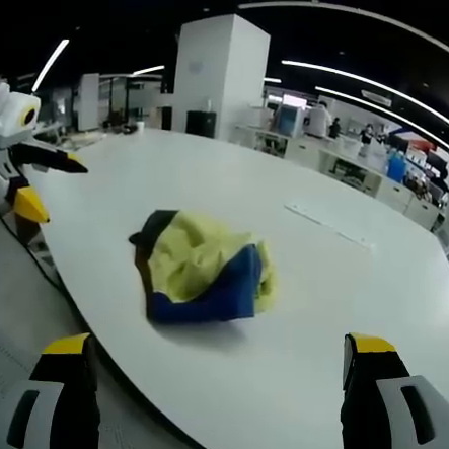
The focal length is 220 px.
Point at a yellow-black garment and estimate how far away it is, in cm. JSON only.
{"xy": [206, 273], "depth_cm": 29.0}
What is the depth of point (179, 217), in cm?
38.2
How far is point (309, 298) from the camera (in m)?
0.339
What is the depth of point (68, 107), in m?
4.266
